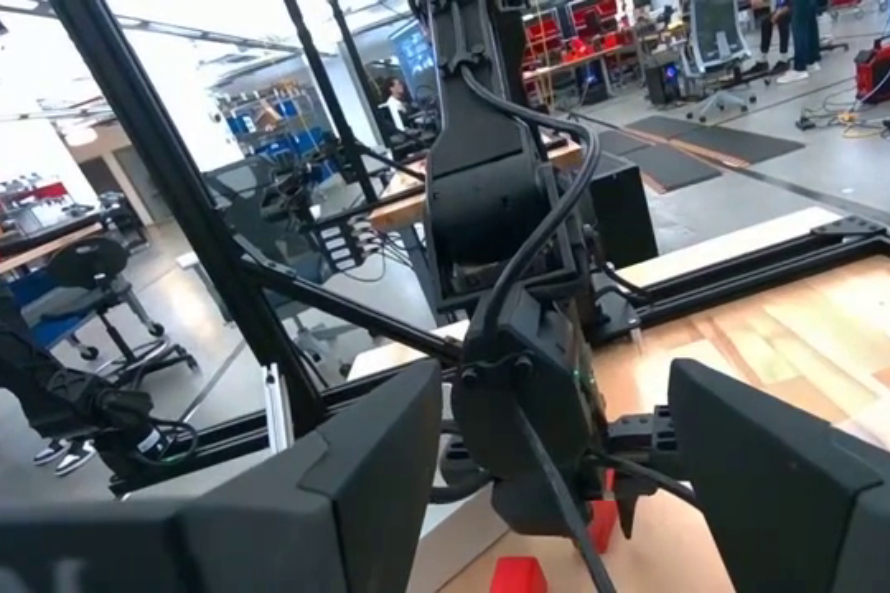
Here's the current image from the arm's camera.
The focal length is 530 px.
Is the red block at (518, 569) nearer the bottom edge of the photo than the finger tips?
Yes.
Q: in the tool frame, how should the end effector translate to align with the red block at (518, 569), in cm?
Left by 0.8 centimeters / down by 24.9 centimeters.
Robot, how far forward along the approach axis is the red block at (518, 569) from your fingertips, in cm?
17.5 centimeters.
